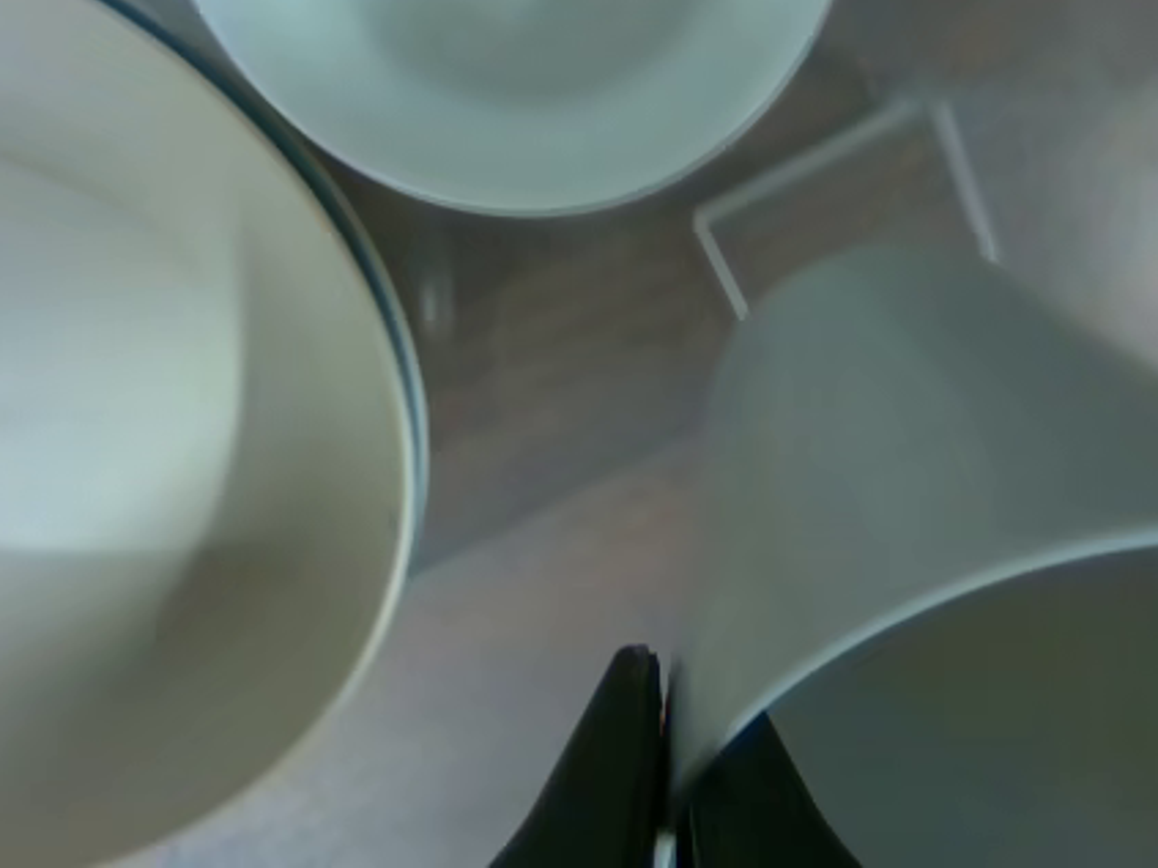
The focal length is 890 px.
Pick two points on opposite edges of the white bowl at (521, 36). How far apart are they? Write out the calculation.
True span ~ 10.6 cm
Edge pixels: (225, 49), (806, 49)
Span in the image = 806 - 225 = 581 px
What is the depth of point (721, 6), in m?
0.183
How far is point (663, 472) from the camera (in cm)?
27.4
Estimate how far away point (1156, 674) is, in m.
0.125
